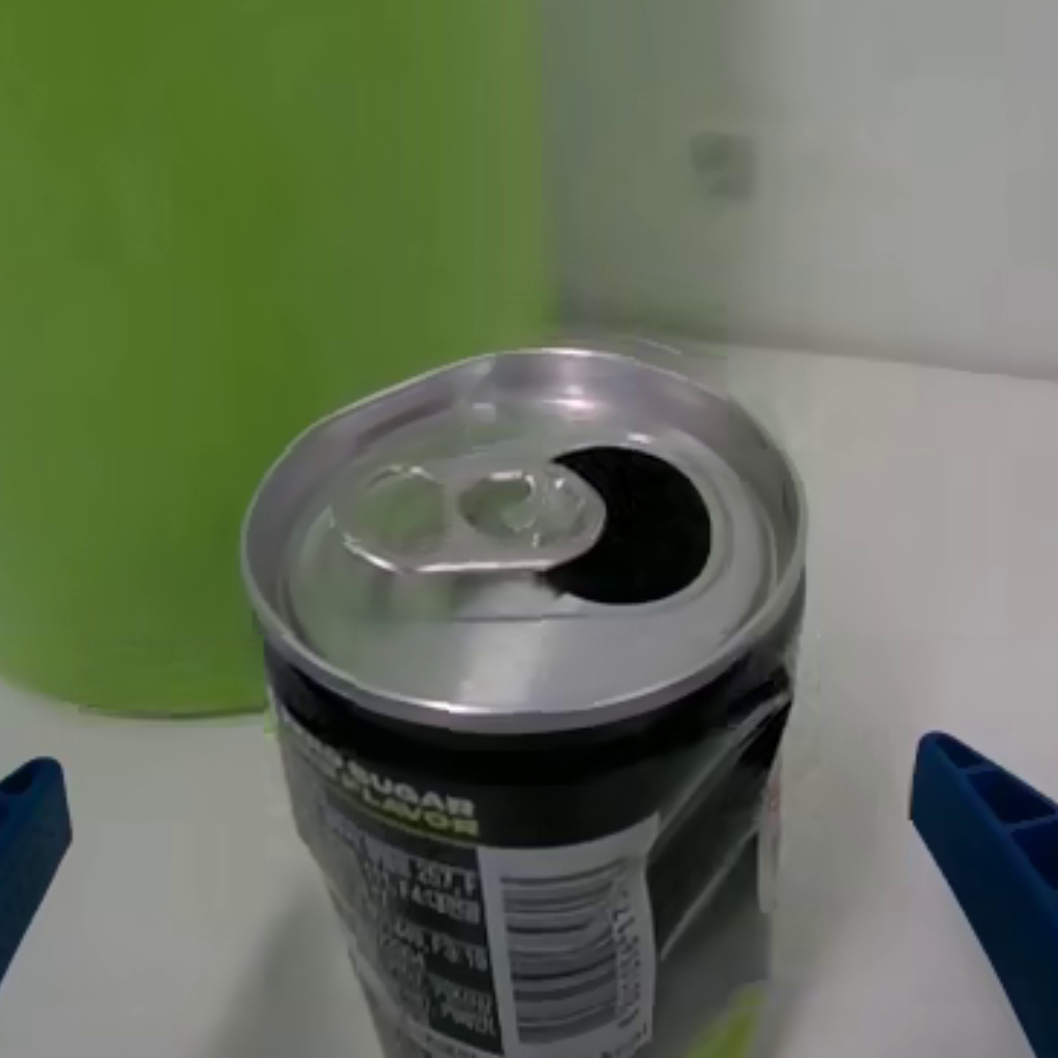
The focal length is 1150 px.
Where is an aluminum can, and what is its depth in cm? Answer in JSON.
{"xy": [531, 801], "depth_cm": 9.1}
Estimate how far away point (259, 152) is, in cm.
16.5
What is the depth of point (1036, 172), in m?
0.27
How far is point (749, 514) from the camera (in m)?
0.11
